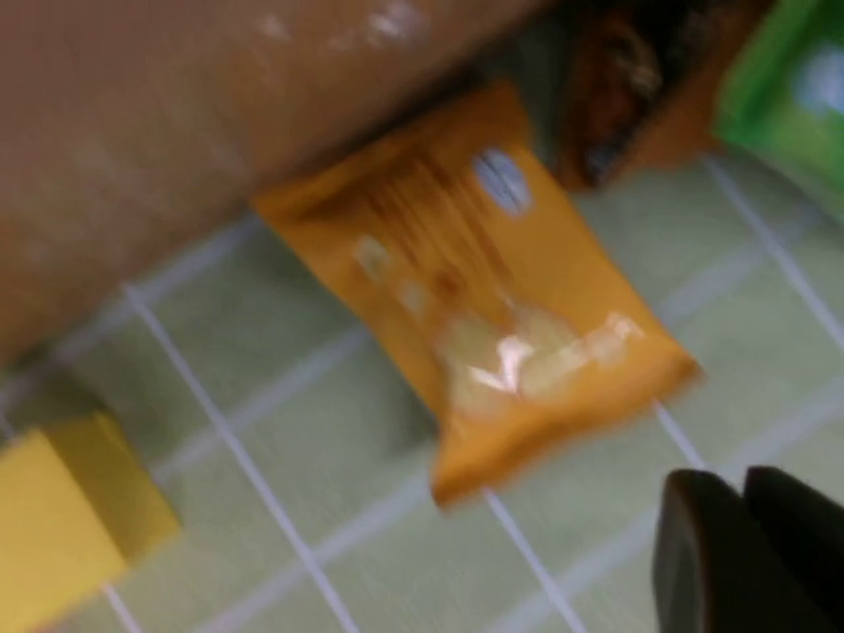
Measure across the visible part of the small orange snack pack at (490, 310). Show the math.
Physical size ≈ 8.6 cm
Edge pixels: (384, 137), (569, 437)
Size in the image = sqrt((569 - 384)^2 + (437 - 137)^2) = 352 px
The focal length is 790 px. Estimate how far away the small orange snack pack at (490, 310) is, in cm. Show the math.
Distance = focal length * physical size / size in the image = 790 * 8.6 / 352 = 19.3 cm
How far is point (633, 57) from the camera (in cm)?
19.7
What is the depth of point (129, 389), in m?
0.215
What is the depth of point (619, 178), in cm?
21.3
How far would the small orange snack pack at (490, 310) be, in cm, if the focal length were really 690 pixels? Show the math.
Distance = focal length * physical size / size in the image = 690 * 8.6 / 352 = 16.9 cm
